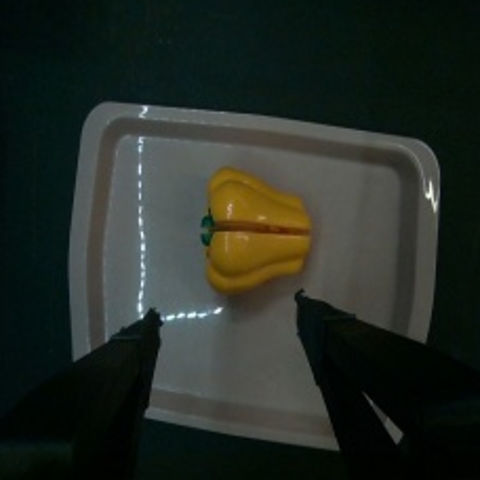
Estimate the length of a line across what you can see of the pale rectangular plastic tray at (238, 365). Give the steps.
Physical span ~ 22.3 cm
Opposite edges: (71, 254), (430, 299)
Span in pixels = sqrt((430 - 71)**2 + (299 - 254)**2) = 362 px
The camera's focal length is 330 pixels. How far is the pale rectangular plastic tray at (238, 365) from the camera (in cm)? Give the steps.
Distance = focal length * physical span / span in pixels = 330 * 22.3 / 362 = 20.3 cm
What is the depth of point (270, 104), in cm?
20.0
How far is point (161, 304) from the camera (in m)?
0.217
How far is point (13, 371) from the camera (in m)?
0.232
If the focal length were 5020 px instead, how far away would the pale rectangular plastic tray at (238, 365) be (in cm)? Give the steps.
Distance = focal length * physical span / span in pixels = 5020 * 22.3 / 362 = 309.2 cm
